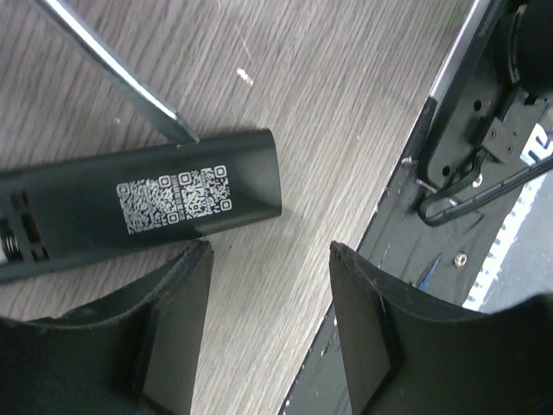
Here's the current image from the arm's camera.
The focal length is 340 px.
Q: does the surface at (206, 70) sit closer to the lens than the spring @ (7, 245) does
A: Nope
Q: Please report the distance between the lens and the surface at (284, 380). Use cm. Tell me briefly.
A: From the viewpoint of this photo, the surface at (284, 380) is 19.1 centimeters away.
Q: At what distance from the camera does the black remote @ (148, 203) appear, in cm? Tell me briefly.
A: From the viewpoint of this photo, the black remote @ (148, 203) is 12.5 centimeters away.
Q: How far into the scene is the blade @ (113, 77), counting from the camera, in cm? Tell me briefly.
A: The range from the camera to the blade @ (113, 77) is 12.4 centimeters.
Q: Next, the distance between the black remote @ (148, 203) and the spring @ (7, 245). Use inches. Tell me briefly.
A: The distance separating the black remote @ (148, 203) and the spring @ (7, 245) is roughly 1.8 inches.
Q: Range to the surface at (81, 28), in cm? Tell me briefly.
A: The surface at (81, 28) appears at a camera distance of 11.7 centimeters.
